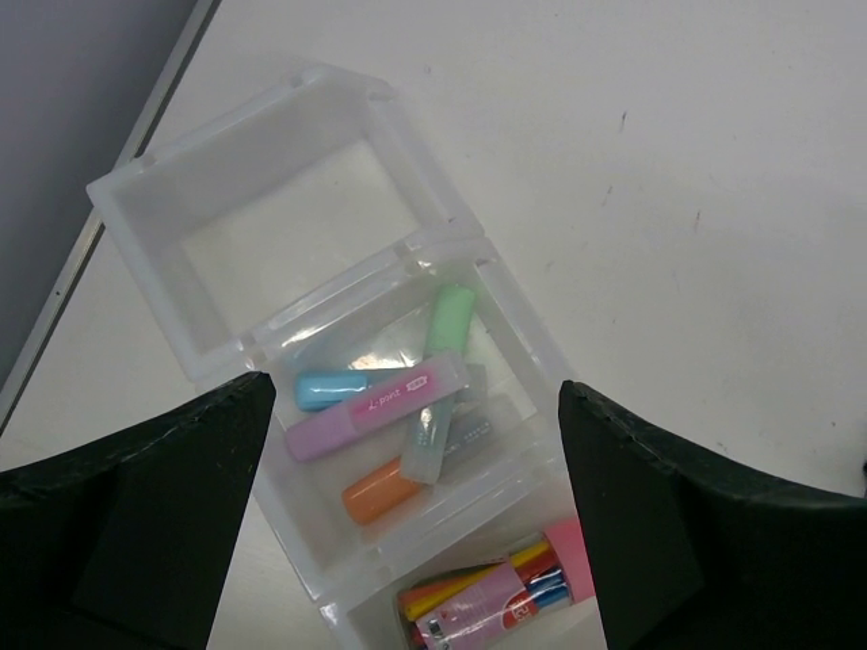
Q: lateral offset of the purple highlighter seen at <440, 375> from the end effector's fingertips. right by 0.009 meters
Where's the green highlighter seen at <453, 310> relative to the claw, left or right? right
if the hand moves 0.2 meters straight ahead, does it still fall short of the purple highlighter seen at <440, 375> no
if the hand moves 0.071 meters straight ahead, does it still fall short of the green highlighter seen at <453, 310> yes
